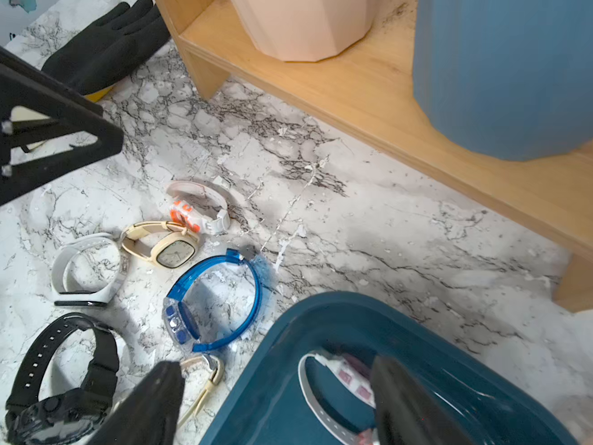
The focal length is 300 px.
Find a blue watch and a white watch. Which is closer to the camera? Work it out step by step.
Blue watch: at (179, 322), depth ≈ 21.6 cm
White watch: at (68, 292), depth ≈ 26.4 cm
Comparison: 21.6 < 26.4
Answer: blue watch
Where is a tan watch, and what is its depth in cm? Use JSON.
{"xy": [176, 247], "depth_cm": 25.3}
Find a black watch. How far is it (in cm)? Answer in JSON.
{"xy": [47, 423], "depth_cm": 18.9}
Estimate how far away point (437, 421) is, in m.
0.066
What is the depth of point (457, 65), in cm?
14.1
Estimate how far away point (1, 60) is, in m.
0.156
